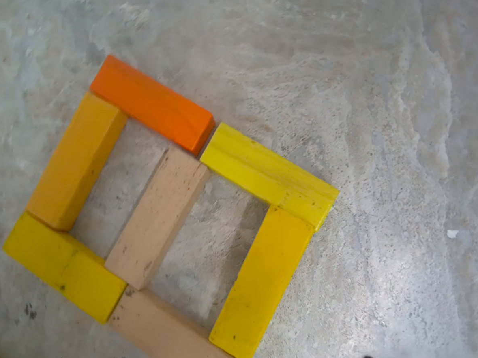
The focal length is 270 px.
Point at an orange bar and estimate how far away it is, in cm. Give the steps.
Position in the image: (169, 113)
Edges: (99, 70), (208, 137)
Apparent size = √((208 - 99)² + (137 - 70)²) = 128 px
Actual size ≈ 8.9 cm
Depth = focal length × actual size / apparent size = 270 × 8.9 / 128 = 18.8 cm
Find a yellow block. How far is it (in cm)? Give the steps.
Position in the image: (283, 236)
Edges: (227, 352), (293, 216)
Apparent size = √((293 - 227)² + (352 - 216)²) = 151 px
Actual size ≈ 8.8 cm
Depth = focal length × actual size / apparent size = 270 × 8.8 / 151 = 15.7 cm
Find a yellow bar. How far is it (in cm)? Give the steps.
Position in the image: (45, 250)
Edges: (14, 227), (117, 302)
Apparent size = √((117 - 14)² + (302 - 227)²) = 127 px
Actual size ≈ 8.8 cm
Depth = focal length × actual size / apparent size = 270 × 8.8 / 127 = 18.7 cm
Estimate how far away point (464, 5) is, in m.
0.19
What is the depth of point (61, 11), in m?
0.21
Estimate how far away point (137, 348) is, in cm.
18.4
